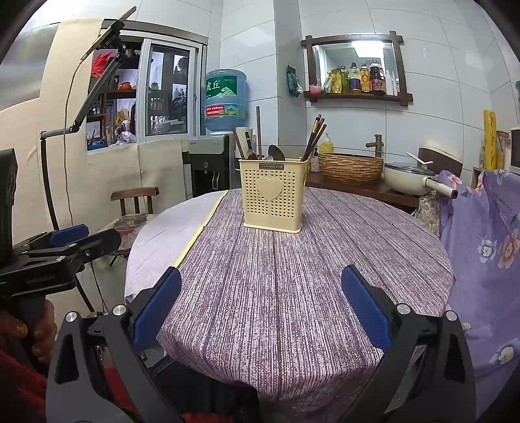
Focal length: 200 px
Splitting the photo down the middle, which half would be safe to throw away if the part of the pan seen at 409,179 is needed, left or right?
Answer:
left
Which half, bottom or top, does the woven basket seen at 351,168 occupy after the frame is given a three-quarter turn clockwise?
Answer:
top
